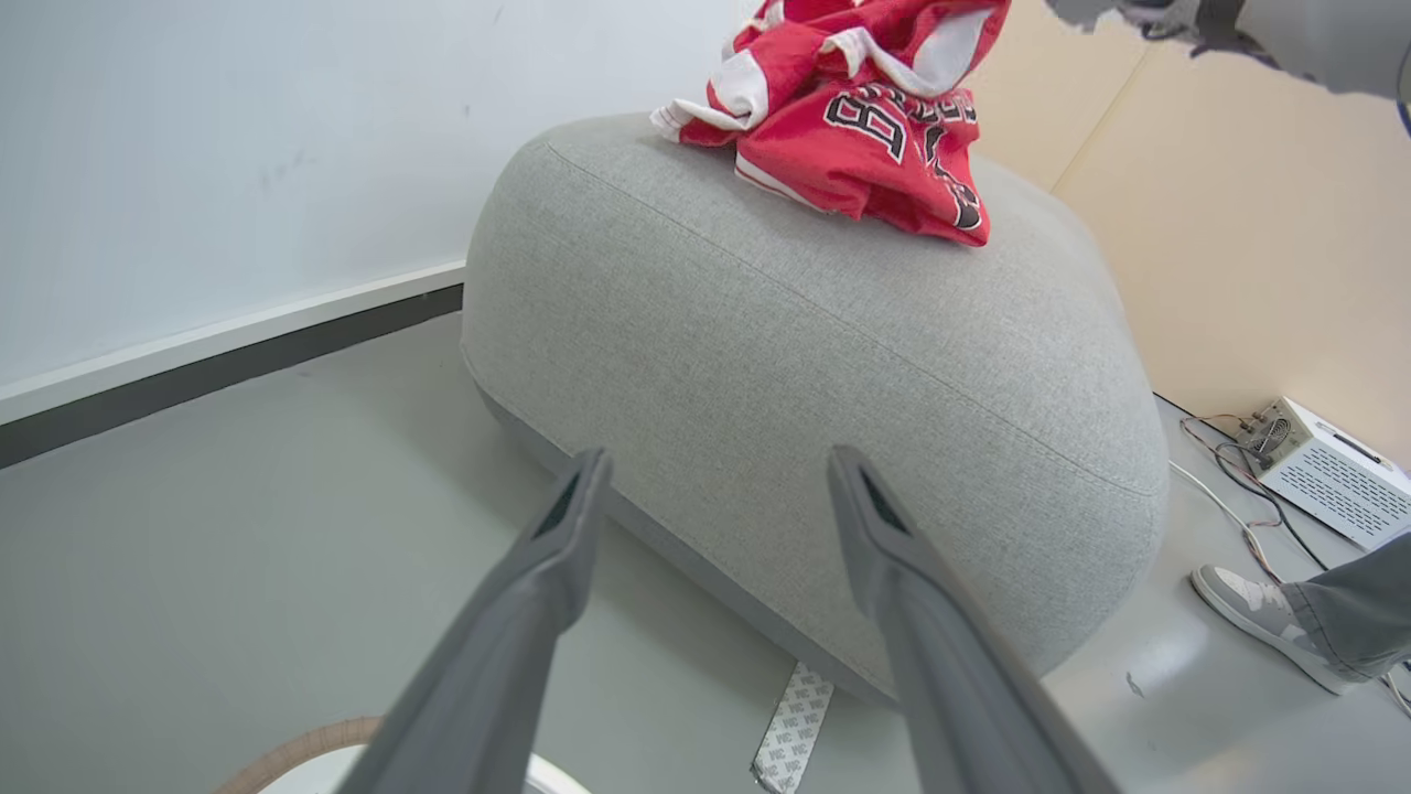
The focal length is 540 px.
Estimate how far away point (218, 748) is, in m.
0.327
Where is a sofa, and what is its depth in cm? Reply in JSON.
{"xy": [816, 365], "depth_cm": 33.5}
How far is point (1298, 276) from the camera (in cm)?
112.2
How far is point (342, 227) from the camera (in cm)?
53.4
